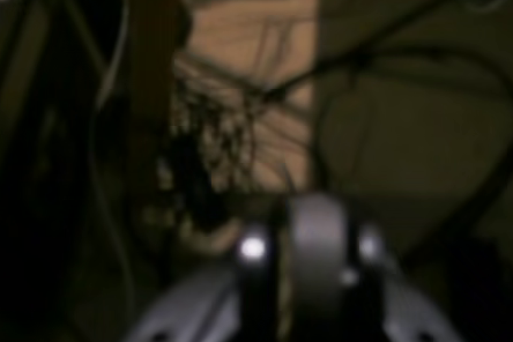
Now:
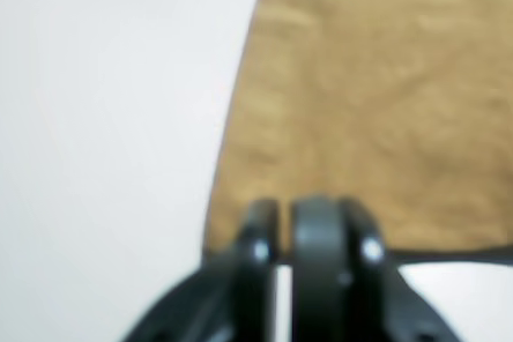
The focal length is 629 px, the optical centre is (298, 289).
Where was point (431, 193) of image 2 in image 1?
out of view
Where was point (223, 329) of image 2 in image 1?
on the gripper
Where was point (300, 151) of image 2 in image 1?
out of view
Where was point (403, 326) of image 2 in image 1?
on the gripper
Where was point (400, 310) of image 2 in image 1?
on the gripper
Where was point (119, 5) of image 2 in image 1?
out of view
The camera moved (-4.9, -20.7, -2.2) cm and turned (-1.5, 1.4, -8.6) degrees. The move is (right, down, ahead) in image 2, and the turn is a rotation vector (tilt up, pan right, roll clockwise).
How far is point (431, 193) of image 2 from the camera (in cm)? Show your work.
Match in image 1: out of view, so can't triangulate
Depth ≈ 21.0 cm
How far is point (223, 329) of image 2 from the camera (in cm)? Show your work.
Match in image 1: it moves with the camera, so can't triangulate
Depth ≈ 9.1 cm
